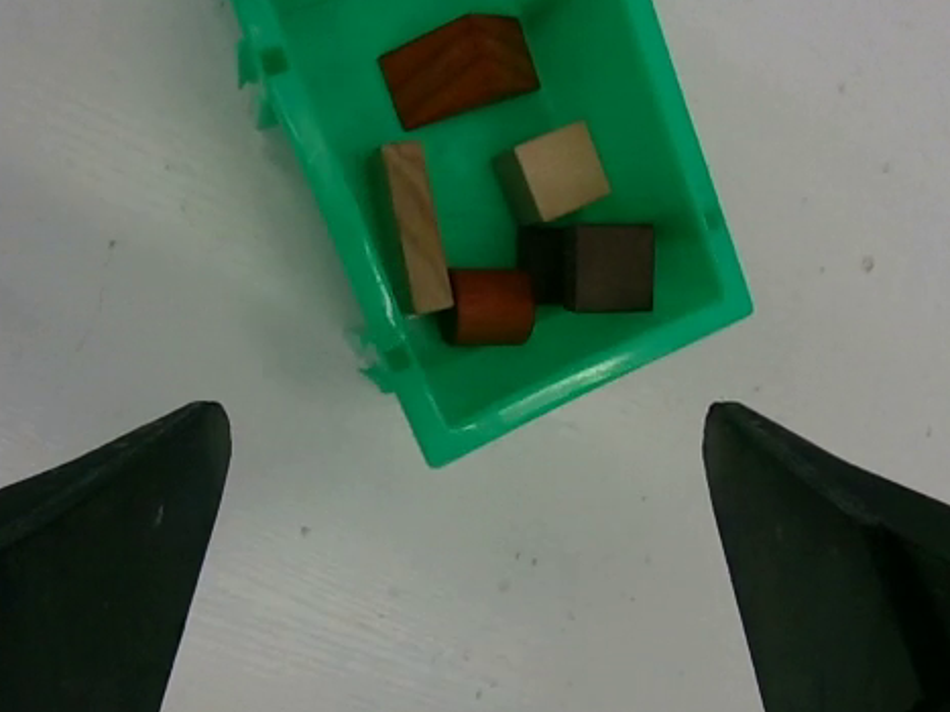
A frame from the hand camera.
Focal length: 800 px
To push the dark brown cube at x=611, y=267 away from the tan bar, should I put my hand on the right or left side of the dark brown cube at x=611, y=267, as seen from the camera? left
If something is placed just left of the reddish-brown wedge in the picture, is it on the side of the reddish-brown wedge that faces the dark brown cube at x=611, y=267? no
